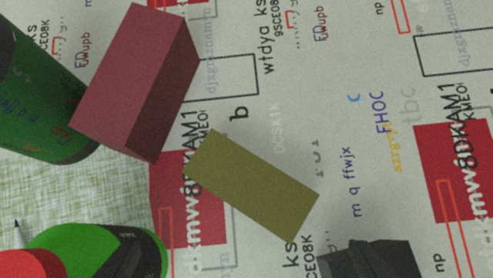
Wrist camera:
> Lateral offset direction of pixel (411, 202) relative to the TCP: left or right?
Right.
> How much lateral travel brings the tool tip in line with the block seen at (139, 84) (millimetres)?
63 mm to the left.
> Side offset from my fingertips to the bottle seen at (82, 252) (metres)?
0.069 m to the left.
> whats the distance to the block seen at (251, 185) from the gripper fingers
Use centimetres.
7.5 cm.
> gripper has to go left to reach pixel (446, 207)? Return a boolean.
False
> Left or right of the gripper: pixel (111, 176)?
Left.
